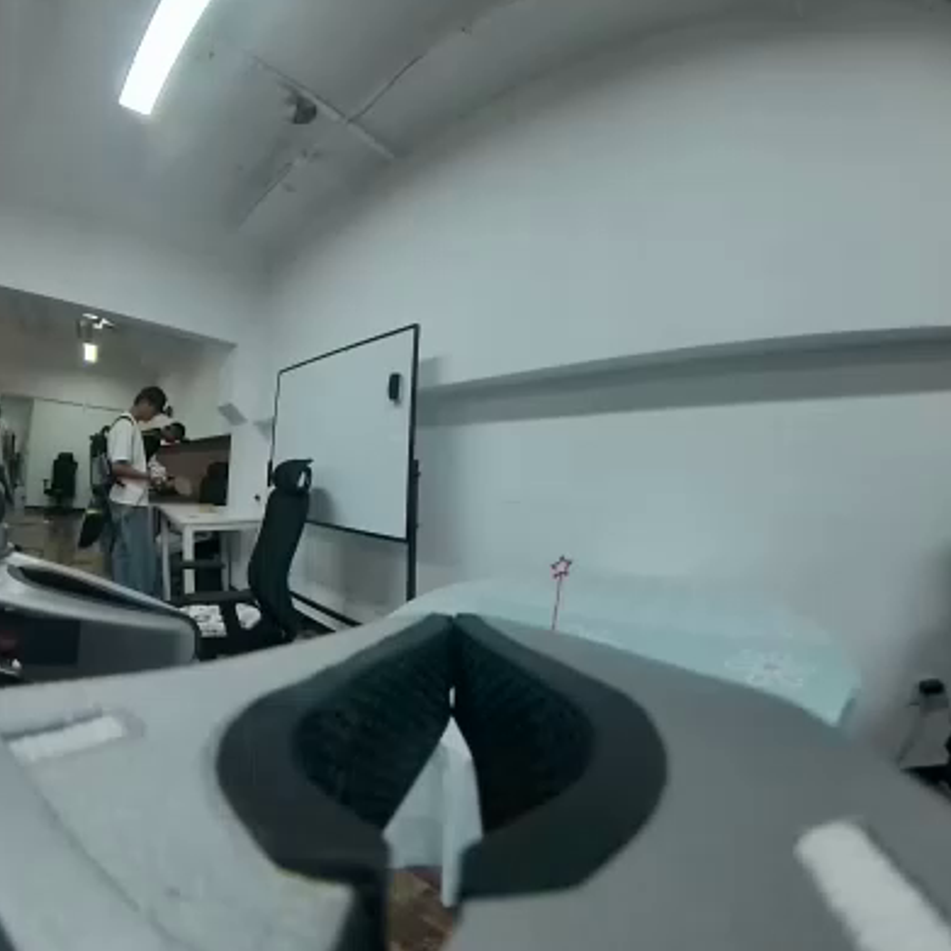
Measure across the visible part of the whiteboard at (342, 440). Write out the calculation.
Physical span ≈ 86.4 cm
Edge pixels: (339, 526), (347, 348)
Span in the image = √((347 - 339)² + (526 - 348)²) = 178 px
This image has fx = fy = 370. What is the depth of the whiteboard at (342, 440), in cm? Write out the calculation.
Distance from the camera = focal length × physical span / span in the image = 370 × 86.4 / 178 = 179.6 cm
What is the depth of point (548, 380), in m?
1.44
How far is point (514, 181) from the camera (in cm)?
147.6
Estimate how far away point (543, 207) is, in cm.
137.0
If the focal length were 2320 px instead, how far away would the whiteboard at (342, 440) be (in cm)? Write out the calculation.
Distance from the camera = focal length × physical span / span in the image = 2320 × 86.4 / 178 = 1126.1 cm
